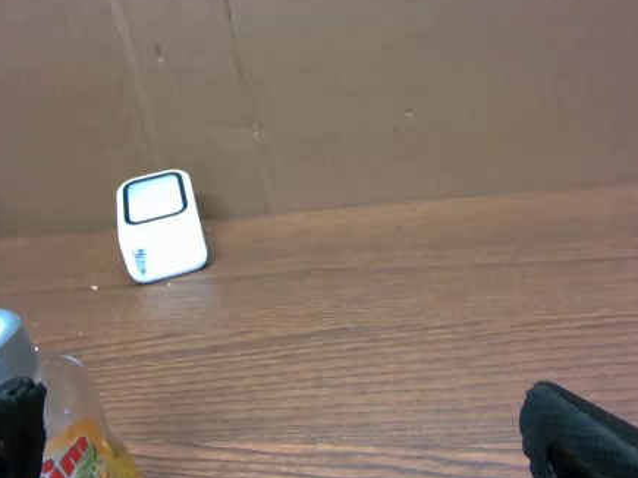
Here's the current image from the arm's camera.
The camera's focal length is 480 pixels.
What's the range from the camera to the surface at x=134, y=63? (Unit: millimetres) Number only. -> 586
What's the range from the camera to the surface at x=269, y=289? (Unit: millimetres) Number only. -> 483
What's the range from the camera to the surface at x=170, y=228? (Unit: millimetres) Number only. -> 513
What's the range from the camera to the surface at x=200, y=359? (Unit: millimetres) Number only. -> 399
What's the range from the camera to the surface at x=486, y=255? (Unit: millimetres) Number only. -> 485
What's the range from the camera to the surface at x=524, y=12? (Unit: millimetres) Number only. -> 515
